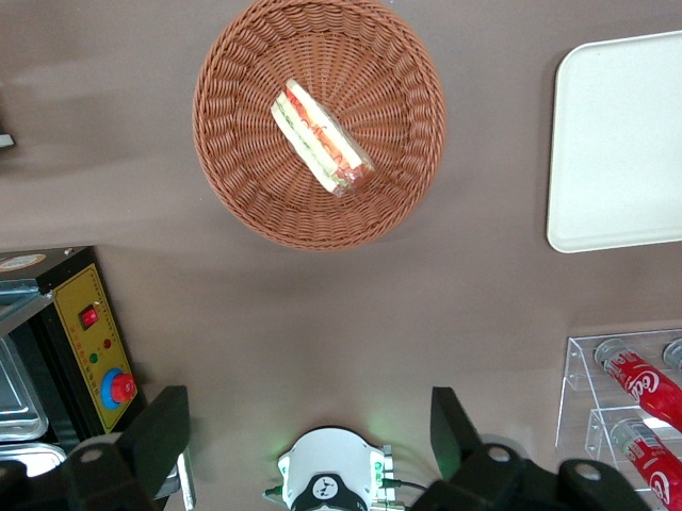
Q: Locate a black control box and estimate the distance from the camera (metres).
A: [80, 341], 0.543 meters
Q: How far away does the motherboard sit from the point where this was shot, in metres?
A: Motherboard not found.
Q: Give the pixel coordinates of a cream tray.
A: [618, 139]
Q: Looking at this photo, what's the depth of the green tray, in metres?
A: Not in the image.
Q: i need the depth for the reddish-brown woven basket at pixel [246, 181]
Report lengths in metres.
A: 0.534
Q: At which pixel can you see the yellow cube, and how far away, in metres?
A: No yellow cube visible.
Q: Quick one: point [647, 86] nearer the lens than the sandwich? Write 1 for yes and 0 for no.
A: 0
